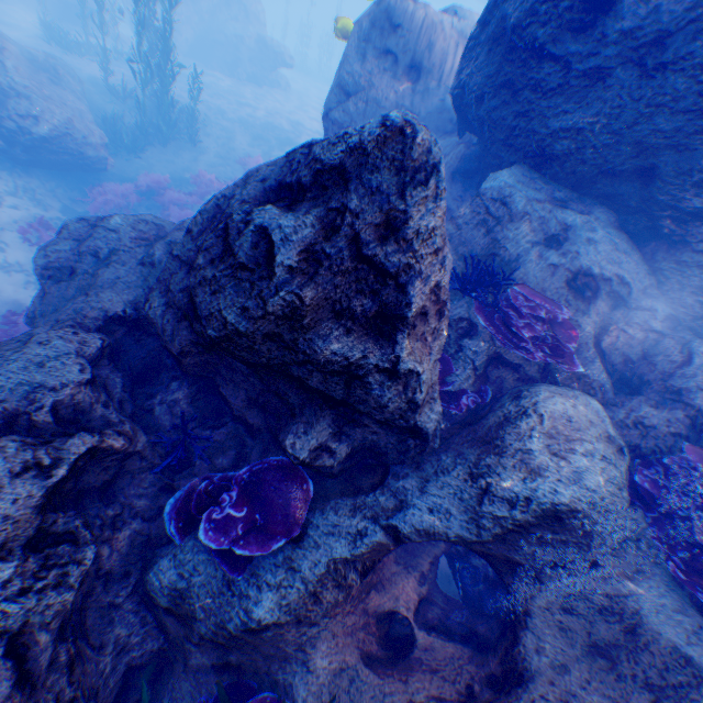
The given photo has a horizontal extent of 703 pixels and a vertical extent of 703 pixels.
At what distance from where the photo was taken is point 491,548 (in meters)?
3.61

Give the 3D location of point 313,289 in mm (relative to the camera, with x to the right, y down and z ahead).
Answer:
(-303, -497, 2812)

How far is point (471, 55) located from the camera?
6.60m

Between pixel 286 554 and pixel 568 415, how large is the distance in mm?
3274

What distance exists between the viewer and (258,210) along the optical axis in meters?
2.92

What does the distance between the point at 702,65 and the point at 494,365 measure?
4.31 meters

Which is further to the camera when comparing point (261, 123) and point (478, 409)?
point (261, 123)

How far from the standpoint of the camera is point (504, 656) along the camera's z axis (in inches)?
141

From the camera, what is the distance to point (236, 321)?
2.83 metres

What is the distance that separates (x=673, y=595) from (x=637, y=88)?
6125 millimetres

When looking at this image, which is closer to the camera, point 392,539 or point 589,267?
point 392,539

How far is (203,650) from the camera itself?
329 centimetres

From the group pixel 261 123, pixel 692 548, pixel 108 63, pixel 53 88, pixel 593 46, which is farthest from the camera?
pixel 261 123

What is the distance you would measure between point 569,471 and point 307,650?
10.2 feet

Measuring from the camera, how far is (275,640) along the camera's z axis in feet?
10.7

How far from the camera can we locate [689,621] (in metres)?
3.46

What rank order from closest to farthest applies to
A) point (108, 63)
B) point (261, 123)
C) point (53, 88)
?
1. point (53, 88)
2. point (108, 63)
3. point (261, 123)

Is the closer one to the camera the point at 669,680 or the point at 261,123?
the point at 669,680

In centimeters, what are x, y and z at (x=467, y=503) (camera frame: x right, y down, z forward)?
(114, 149, 345)

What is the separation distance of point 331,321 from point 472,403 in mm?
2750

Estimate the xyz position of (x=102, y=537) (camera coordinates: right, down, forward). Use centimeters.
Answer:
(-232, 174, 328)

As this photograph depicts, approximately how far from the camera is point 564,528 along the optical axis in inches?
134

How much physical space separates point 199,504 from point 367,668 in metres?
2.45
